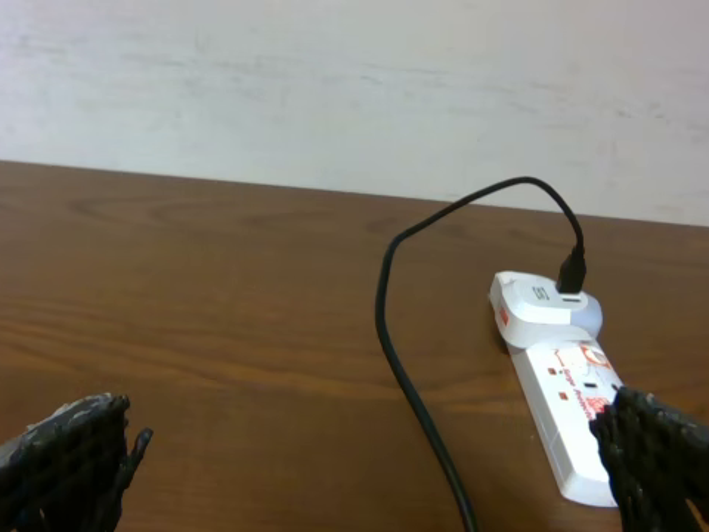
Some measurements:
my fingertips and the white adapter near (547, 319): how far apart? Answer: 0.269 m
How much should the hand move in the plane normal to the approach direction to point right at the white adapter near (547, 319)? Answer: right: 0.131 m; down: 0.101 m
